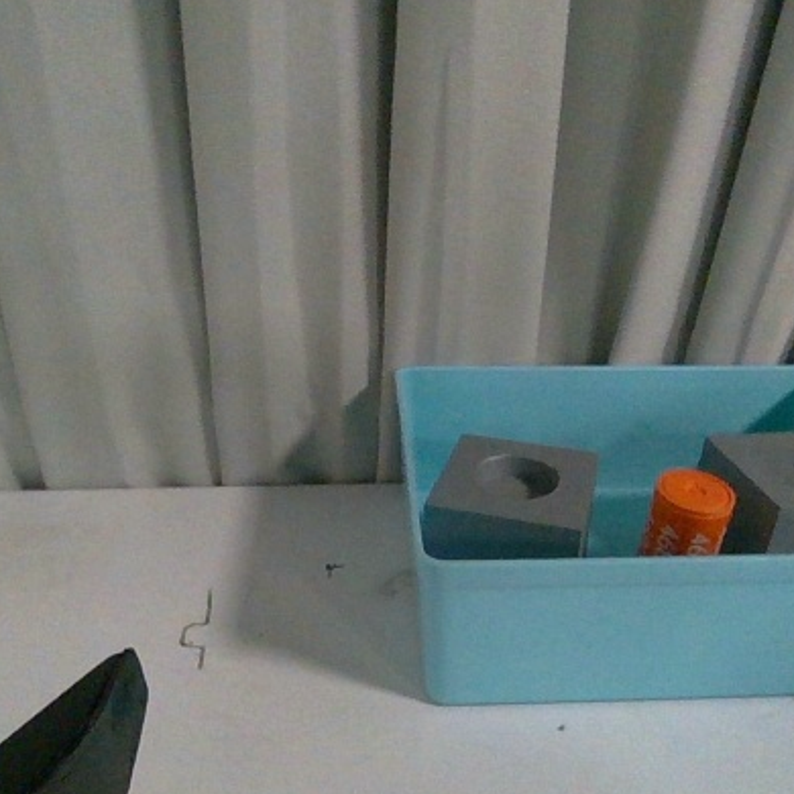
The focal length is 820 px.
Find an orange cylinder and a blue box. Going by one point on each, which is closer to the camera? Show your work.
Orange cylinder: at (695, 499), depth ≈ 45.1 cm
Blue box: at (613, 621), depth ≈ 40.4 cm
Comparison: 40.4 < 45.1
Answer: blue box
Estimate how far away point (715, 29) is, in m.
0.48
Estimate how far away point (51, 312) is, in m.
0.54
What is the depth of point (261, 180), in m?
0.49
